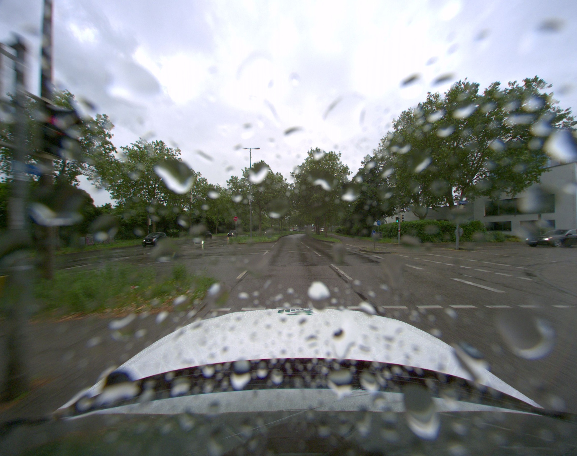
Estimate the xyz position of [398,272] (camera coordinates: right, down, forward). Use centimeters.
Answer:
(375, 160, 765)

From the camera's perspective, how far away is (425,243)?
2310 cm

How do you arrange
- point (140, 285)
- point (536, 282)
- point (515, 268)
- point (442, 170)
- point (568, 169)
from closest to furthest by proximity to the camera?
point (140, 285) < point (536, 282) < point (515, 268) < point (442, 170) < point (568, 169)

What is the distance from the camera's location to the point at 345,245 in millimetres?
21195

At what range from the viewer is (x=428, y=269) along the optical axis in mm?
8296

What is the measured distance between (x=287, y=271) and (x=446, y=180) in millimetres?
25606

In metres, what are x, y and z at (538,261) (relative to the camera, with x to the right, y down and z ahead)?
(11.40, 1.61, 10.01)

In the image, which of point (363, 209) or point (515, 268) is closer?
point (515, 268)

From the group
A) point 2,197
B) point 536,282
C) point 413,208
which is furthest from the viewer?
point 413,208

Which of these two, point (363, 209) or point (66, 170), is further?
point (363, 209)

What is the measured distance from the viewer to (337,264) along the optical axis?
921 centimetres

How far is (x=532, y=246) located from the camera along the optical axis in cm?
1690

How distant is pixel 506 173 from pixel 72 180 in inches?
1601

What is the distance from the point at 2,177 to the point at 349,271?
26711mm

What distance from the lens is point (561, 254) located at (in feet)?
40.8

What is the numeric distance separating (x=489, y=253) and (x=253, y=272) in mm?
14236

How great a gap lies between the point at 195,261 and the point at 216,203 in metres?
33.9

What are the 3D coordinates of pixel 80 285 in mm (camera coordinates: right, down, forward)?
(-4911, 1336, 4989)

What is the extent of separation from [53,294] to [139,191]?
2470cm

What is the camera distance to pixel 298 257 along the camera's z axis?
11.5m

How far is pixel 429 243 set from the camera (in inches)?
873

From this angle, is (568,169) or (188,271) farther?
(568,169)

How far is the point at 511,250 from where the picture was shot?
14520 millimetres
